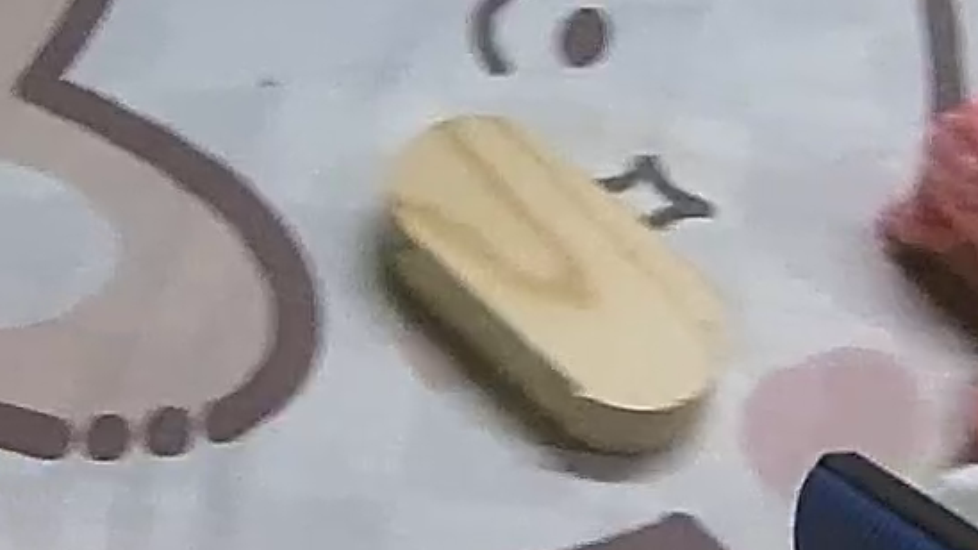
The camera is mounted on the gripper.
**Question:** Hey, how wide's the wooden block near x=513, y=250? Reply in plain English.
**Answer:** Edge to edge, the wooden block near x=513, y=250 spans 4.9 cm.

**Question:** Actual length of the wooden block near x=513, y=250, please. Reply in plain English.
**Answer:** The actual length of the wooden block near x=513, y=250 is close to 9.1 cm.

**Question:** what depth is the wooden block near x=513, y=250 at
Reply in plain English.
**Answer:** The depth of the wooden block near x=513, y=250 is 30.1 cm.

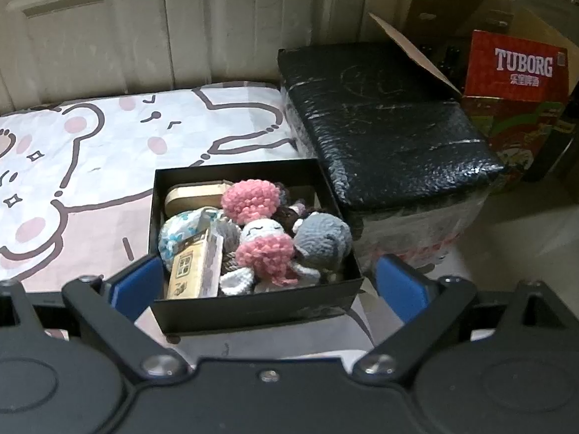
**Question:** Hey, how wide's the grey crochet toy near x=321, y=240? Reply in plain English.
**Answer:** Edge to edge, the grey crochet toy near x=321, y=240 spans 5.4 cm.

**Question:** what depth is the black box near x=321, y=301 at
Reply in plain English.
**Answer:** The depth of the black box near x=321, y=301 is 33.7 cm.

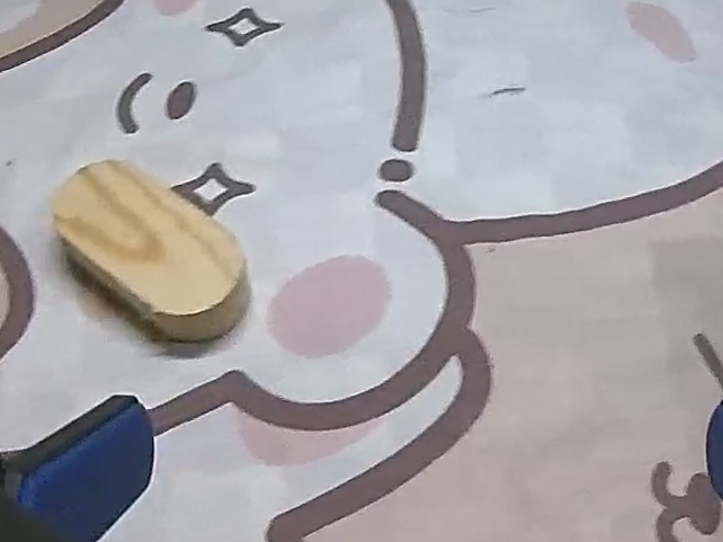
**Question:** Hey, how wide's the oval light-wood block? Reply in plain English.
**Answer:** Edge to edge, the oval light-wood block spans 4.8 cm.

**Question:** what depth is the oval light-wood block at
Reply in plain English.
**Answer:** The depth of the oval light-wood block is 31.3 cm.

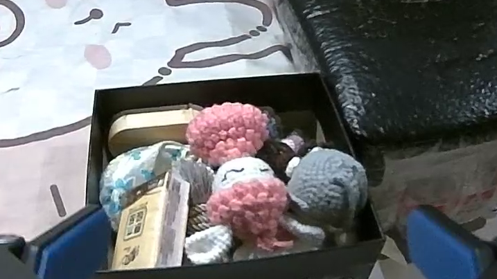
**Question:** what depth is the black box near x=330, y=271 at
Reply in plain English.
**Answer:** The depth of the black box near x=330, y=271 is 33.9 cm.

